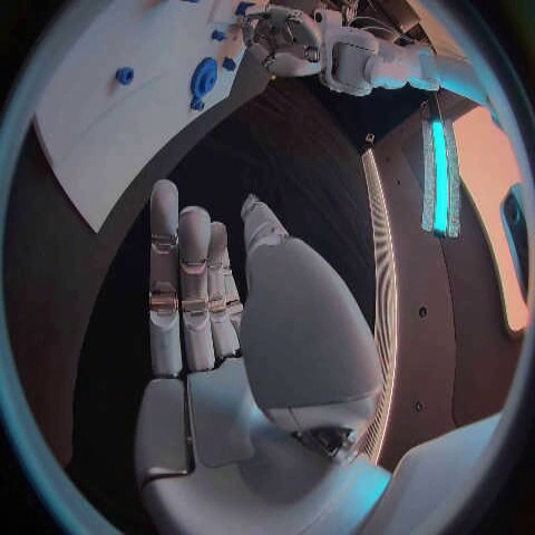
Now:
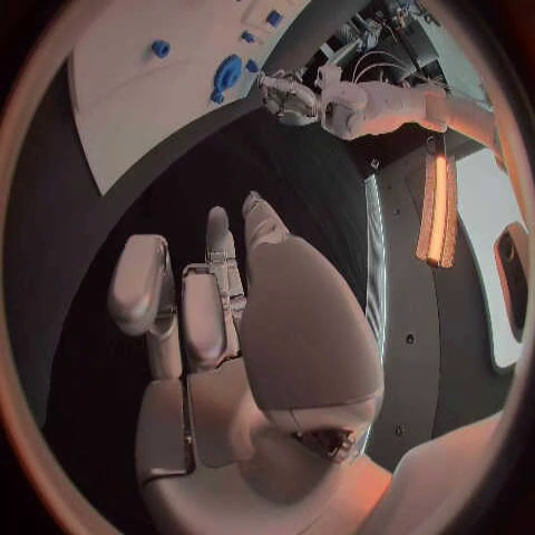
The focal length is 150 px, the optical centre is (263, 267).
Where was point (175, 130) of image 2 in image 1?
[160, 149]
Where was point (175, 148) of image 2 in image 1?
[163, 166]
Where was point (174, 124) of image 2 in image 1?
[157, 143]
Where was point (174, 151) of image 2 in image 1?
[162, 168]
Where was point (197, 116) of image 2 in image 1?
[180, 129]
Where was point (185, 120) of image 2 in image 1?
[168, 137]
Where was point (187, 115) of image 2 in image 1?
[169, 131]
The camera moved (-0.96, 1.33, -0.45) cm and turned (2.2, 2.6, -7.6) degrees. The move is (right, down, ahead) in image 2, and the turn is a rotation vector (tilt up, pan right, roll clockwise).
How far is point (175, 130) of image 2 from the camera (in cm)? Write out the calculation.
In image 1: (160, 149)
Lens distortion: too large to triangulate
Estimated depth: about 18.9 cm
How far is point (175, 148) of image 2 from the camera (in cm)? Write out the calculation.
In image 1: (163, 166)
Lens distortion: too large to triangulate
Estimated depth: about 23.0 cm
